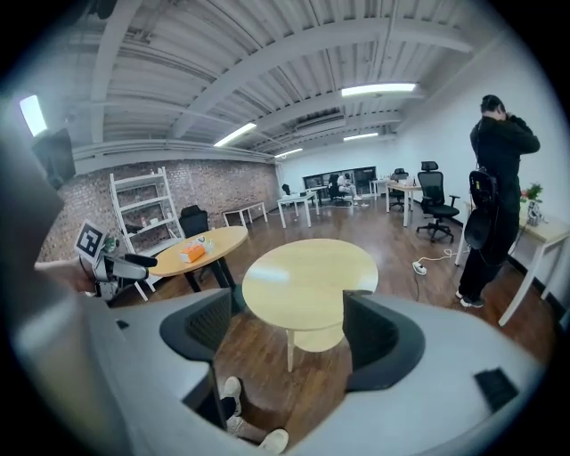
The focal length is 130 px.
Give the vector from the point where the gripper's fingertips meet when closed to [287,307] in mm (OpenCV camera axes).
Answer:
(13, 216, 284)

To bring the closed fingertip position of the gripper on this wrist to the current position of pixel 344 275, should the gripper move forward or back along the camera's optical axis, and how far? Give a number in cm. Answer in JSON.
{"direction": "forward", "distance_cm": 36.7}

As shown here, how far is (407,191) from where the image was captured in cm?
188.4

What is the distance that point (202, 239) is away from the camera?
3.247ft

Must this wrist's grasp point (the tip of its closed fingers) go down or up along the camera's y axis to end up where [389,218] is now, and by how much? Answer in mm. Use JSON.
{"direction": "up", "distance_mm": 184}

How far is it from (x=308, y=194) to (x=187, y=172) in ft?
10.386

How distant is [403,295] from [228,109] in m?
4.047

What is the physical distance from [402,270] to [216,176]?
468.1 centimetres

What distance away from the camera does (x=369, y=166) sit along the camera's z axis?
484.7 centimetres

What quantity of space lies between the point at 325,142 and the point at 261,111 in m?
3.543

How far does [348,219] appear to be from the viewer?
3157mm

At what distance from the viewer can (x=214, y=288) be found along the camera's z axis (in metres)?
1.611

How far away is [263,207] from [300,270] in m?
4.092

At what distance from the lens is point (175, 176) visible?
8.443 ft

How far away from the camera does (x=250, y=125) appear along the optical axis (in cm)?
215.2

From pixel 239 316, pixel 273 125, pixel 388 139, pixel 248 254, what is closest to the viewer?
pixel 239 316

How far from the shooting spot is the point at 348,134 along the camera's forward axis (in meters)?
4.621

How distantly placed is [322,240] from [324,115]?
4.111 meters

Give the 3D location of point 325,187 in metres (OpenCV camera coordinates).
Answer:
(1.757, -1.619, 5.633)

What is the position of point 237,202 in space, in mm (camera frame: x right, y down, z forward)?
(-1664, -752, 4452)

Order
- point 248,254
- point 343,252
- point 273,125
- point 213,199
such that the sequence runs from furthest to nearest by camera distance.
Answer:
1. point 213,199
2. point 273,125
3. point 248,254
4. point 343,252

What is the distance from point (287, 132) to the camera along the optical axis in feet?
13.261

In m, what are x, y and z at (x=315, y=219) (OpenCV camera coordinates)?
(0.859, -0.136, 3.745)

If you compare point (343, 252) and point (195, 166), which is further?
point (195, 166)

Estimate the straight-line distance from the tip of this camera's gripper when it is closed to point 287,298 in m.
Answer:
0.382

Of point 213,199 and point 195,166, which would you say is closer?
point 195,166

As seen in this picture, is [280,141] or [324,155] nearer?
[280,141]
